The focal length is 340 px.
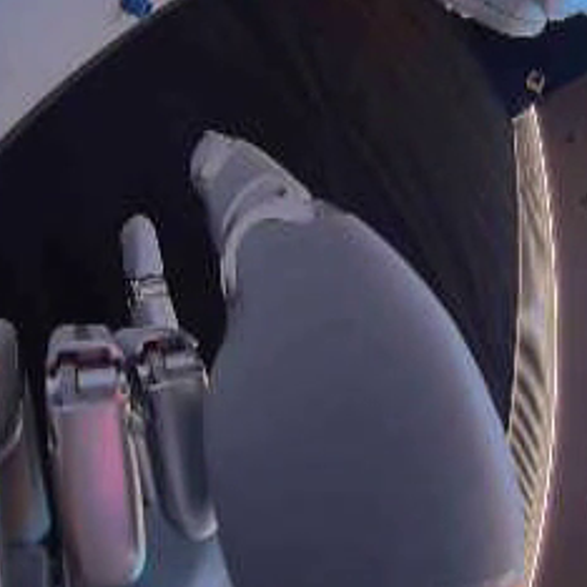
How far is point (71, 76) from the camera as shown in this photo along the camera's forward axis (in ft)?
0.700

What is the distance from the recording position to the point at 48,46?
16.3 cm

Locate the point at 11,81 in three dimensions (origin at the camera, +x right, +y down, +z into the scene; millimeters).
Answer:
(-174, -111, 148)

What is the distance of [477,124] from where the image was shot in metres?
1.698

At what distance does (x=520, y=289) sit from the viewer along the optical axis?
158.4cm

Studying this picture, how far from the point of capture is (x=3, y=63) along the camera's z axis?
0.131m

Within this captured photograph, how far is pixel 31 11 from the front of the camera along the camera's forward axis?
0.415ft

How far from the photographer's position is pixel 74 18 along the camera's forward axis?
0.169 metres

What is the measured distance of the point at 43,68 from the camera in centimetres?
17.4

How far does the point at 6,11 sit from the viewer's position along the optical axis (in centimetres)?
10.8
